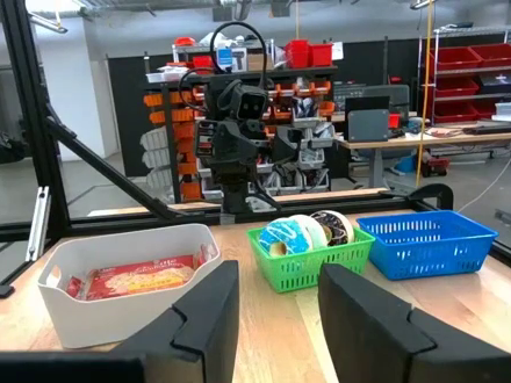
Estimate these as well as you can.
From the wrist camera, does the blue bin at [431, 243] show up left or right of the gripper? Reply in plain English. right
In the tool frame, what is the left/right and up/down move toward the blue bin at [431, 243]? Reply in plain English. The gripper should go 0.228 m to the right and 0.147 m down.
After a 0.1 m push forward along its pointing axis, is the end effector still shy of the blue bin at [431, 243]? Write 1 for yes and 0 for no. 1
